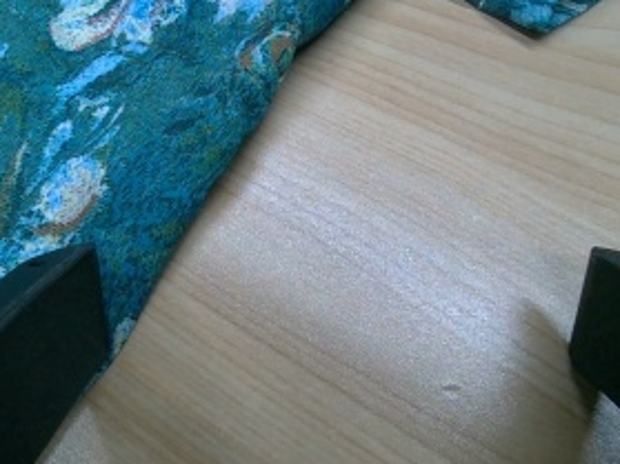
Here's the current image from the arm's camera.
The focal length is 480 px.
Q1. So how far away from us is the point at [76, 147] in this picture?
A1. 114 millimetres

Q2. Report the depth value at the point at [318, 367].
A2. 95 millimetres

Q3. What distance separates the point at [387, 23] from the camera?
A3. 139 millimetres

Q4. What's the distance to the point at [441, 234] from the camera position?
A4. 109 millimetres

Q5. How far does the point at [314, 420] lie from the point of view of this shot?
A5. 91 millimetres

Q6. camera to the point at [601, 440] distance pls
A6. 91 millimetres

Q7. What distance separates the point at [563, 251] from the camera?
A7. 108 millimetres

